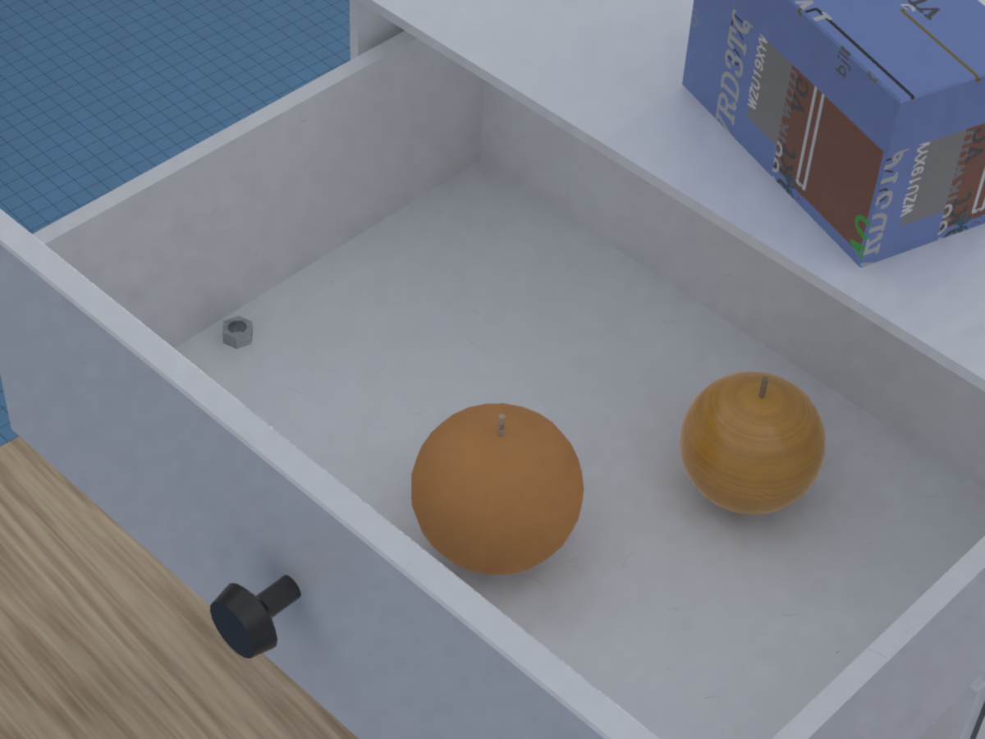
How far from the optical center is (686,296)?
88.1cm

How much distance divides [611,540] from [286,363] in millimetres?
171

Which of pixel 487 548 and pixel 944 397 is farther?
pixel 944 397

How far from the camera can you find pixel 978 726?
31.11 inches

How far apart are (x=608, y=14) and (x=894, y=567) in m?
0.266

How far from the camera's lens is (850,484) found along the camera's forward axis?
802 millimetres

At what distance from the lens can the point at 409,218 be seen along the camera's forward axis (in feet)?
2.992

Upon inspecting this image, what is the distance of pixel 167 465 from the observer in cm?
70.4

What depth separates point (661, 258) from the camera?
2.892 feet

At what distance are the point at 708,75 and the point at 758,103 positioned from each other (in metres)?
0.035

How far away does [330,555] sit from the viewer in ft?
2.105

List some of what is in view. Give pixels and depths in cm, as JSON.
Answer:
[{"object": "nut", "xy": [237, 326], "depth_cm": 85.0}]

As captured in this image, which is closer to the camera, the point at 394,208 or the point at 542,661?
the point at 542,661

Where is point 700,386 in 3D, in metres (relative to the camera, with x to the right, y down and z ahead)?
(0.092, 0.007, 0.840)

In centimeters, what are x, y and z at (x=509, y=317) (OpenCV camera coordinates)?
(0.8, -2.4, 86.6)

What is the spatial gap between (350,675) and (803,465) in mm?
204

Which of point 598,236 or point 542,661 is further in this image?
point 598,236

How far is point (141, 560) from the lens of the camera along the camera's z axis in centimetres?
109.3
